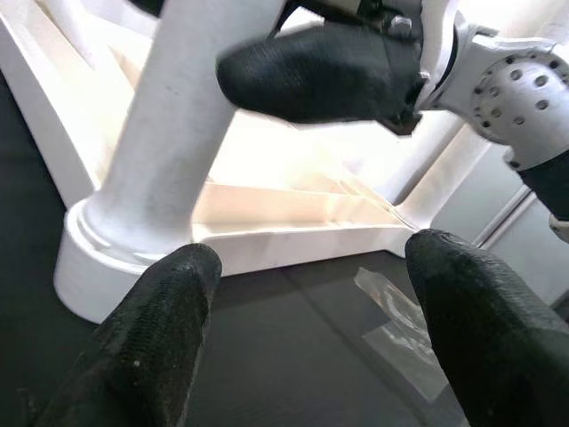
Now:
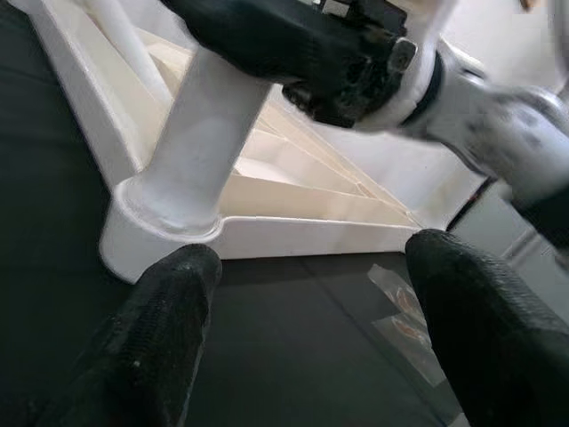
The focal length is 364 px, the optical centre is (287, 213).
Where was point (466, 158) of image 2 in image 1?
moved
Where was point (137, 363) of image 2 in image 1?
on the gripper
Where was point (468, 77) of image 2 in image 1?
moved
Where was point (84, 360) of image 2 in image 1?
on the gripper
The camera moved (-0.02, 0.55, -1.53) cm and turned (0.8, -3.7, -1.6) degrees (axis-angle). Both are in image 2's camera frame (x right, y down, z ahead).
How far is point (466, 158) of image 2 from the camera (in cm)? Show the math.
In image 1: it moved, so can't triangulate
Estimated depth ~ 21.9 cm
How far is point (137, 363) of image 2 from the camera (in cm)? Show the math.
In image 1: it moves with the camera, so can't triangulate
Estimated depth ~ 5.8 cm
